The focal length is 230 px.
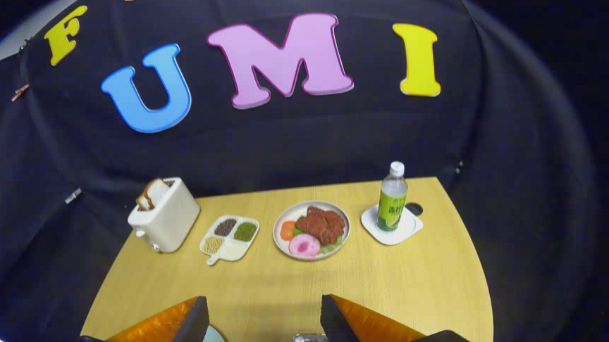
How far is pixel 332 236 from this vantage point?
51.7 cm

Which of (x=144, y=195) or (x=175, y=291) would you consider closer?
(x=175, y=291)

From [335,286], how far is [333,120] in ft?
1.771

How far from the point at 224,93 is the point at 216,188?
1.385 ft

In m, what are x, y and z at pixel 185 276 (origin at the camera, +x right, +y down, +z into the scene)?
(-0.309, 0.313, 0.487)

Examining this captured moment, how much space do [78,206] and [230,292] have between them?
0.926m

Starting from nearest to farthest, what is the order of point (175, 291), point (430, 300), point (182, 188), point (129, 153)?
point (430, 300) < point (175, 291) < point (182, 188) < point (129, 153)

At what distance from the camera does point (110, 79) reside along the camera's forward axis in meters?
0.526

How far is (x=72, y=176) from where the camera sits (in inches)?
26.82

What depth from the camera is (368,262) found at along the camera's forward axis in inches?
18.77

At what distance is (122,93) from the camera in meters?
0.573

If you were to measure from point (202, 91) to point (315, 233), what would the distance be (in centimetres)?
57.2

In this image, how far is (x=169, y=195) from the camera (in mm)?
593

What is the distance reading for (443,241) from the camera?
1.595 ft

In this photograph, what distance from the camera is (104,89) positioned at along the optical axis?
54.3cm

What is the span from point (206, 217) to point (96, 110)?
66.1cm

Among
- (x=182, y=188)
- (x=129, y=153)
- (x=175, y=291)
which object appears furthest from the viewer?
(x=129, y=153)

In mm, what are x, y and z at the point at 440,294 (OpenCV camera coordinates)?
(307, 271, 360)

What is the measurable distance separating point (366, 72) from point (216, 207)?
720 mm

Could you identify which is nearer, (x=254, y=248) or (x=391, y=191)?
(x=391, y=191)

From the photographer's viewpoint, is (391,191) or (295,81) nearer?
(391,191)

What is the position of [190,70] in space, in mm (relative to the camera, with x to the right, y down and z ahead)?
(-315, -367, 576)

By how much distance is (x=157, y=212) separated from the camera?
529 millimetres
